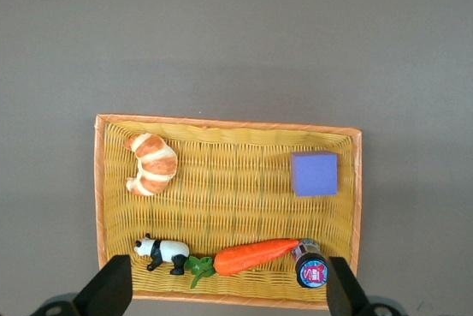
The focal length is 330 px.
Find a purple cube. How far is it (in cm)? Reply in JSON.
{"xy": [314, 169], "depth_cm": 48.4}
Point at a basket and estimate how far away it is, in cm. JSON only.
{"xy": [228, 196], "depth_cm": 55.2}
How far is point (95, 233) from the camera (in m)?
0.566
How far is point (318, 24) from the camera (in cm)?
53.3
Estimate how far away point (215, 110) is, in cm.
54.6
